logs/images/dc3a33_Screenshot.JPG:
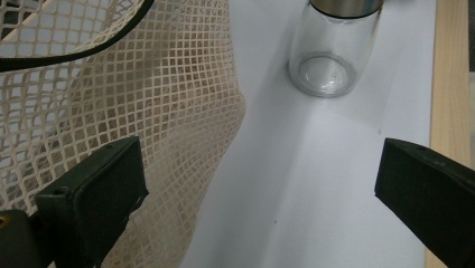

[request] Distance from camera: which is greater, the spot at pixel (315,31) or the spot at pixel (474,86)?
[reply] the spot at pixel (474,86)
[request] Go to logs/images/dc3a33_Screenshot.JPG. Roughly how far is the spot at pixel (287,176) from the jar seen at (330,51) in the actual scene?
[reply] 10.4 cm
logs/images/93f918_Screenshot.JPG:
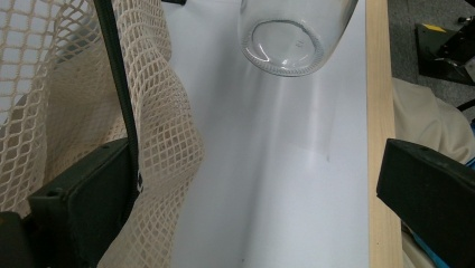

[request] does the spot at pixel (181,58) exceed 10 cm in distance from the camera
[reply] yes
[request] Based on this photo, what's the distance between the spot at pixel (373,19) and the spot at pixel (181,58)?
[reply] 25.3 cm
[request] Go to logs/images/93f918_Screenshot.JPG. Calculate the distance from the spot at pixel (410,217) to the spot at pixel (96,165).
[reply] 9.4 cm
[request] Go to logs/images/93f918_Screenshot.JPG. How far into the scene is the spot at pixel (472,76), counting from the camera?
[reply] 103.5 cm
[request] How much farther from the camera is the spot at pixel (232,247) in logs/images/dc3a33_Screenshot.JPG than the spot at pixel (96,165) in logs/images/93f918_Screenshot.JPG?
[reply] 10.7 cm
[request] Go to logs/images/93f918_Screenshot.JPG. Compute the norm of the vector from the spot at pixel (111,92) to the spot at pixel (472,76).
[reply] 140.7 cm
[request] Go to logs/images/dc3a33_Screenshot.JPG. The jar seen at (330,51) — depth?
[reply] 18.7 cm
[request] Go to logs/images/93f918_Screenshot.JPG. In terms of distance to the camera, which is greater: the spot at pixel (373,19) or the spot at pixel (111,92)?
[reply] the spot at pixel (373,19)
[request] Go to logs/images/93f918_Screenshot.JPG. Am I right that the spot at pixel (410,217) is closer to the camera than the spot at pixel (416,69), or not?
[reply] yes
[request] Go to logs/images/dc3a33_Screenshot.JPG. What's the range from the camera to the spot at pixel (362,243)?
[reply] 16.5 cm
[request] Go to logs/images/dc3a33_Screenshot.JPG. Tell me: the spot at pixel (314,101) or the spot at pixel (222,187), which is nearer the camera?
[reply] the spot at pixel (222,187)
